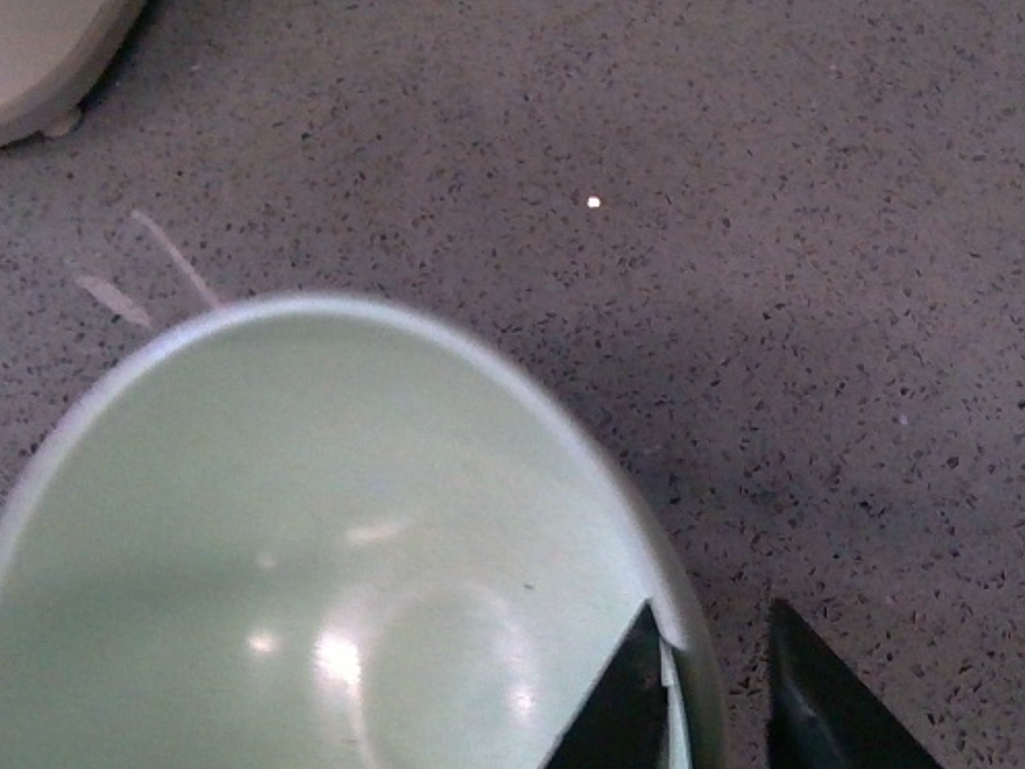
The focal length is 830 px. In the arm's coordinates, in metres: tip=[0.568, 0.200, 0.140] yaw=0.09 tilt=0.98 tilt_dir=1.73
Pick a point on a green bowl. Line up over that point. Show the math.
Green bowl: at (321, 612)
Going straight down, the gripper lands at: (699, 717)
Offset right in the picture ≈ -0.079 m
Offset up in the picture ≈ 0.016 m
Picture right, in the arm's axes = (cos(yaw), sin(yaw)) = (cos(0.09), sin(0.09)) = (0.996, 0.090)
Picture up, in the arm's axes = (-sin(yaw), cos(yaw)) = (-0.090, 0.996)
Move = offset right × picture right + offset up × picture up = -0.079 × (0.996, 0.090) + 0.016 × (-0.090, 0.996) = (-0.080, 0.009) m
Target = tip + move = (0.568, 0.200) + (-0.080, 0.009) = (0.488, 0.209) m
Distance to move = √((-0.080)² + 0.009²) = 0.081 m
Lined up before the move (within 0.02 m)? 0.081 ≥ 0.02, so no
